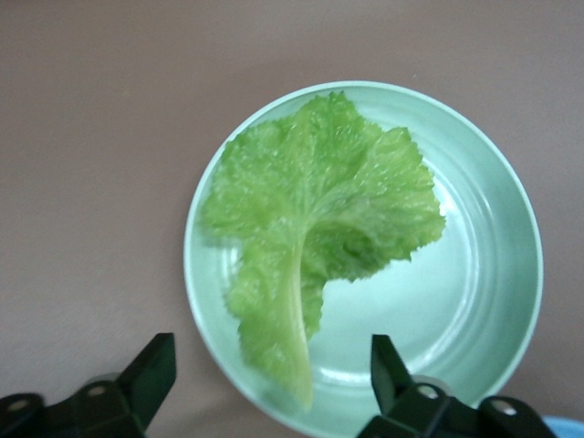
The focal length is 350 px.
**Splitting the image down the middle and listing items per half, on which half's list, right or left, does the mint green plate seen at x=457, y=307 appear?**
right

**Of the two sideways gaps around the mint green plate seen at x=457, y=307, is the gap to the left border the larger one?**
yes

